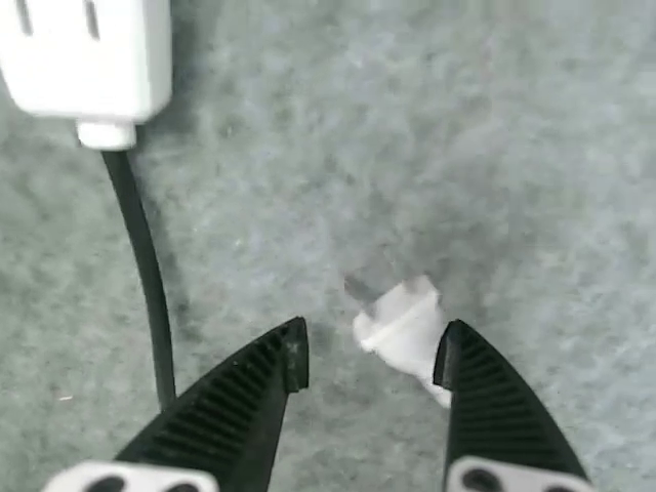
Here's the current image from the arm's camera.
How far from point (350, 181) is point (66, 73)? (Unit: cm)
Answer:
approximately 7.0cm
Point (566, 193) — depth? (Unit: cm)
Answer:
approximately 13.6cm
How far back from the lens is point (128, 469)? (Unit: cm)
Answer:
approximately 7.2cm
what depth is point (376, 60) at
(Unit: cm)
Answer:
approximately 11.4cm
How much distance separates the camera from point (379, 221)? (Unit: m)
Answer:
approximately 0.134m
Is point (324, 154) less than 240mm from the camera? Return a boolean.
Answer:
true
